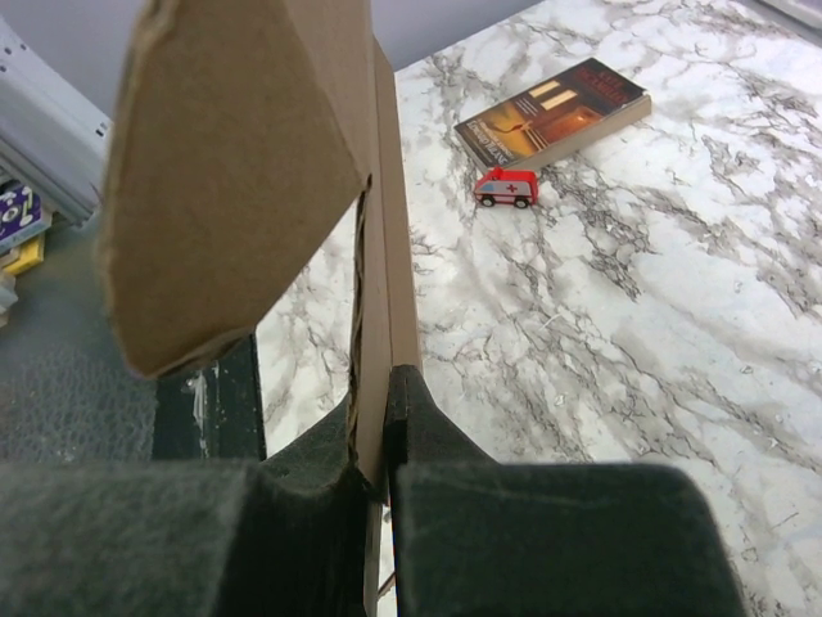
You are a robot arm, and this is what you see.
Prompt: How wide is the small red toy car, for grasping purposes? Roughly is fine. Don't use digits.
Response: four centimetres

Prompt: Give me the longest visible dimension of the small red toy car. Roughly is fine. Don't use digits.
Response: seven centimetres

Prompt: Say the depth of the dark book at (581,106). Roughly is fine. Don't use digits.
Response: fifty-nine centimetres

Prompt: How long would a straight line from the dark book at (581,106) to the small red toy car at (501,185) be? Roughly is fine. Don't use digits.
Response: fifteen centimetres

